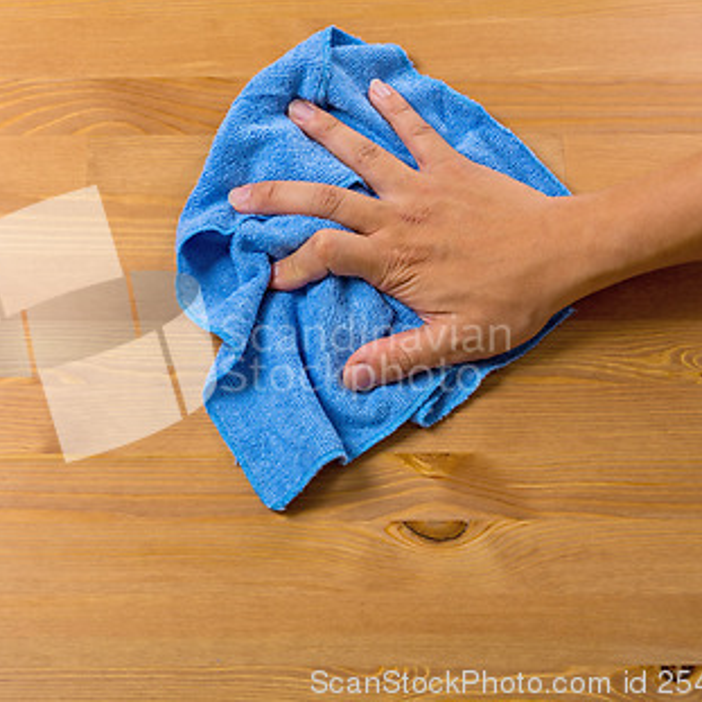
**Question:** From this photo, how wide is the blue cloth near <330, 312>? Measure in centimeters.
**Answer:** around 26.2cm

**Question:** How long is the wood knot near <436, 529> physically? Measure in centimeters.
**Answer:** around 3.4cm

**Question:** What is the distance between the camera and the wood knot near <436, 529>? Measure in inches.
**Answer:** around 20.6in

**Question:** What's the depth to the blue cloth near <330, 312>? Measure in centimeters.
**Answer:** around 52.9cm

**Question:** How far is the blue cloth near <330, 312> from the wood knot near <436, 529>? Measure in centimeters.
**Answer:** around 13.0cm

